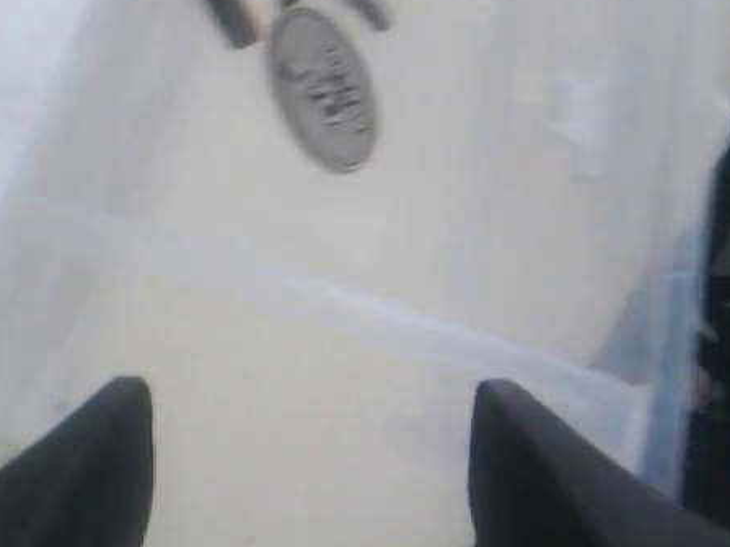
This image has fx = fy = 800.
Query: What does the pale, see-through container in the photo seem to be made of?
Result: It seems to be made of translucent plastic.
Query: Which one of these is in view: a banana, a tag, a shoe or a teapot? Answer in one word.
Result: Tag
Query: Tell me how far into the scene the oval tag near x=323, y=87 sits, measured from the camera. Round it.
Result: 0.35 meters
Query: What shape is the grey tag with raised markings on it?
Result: An oval
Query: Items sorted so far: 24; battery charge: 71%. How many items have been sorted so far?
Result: So far, 24 items have been sorted.
